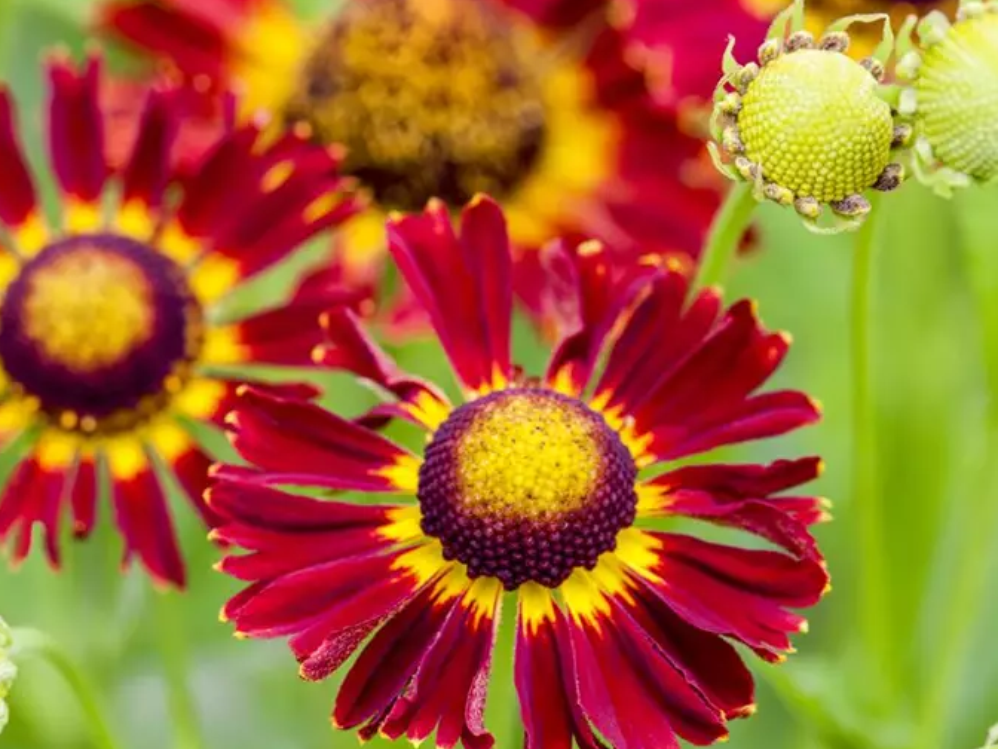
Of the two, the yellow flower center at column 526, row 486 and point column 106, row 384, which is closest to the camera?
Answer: The yellow flower center at column 526, row 486
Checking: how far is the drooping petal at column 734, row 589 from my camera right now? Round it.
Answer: 25 cm
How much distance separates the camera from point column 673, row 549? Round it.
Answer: 26 cm
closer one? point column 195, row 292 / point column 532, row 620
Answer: Point column 532, row 620
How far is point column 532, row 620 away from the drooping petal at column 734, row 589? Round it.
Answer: 2 cm
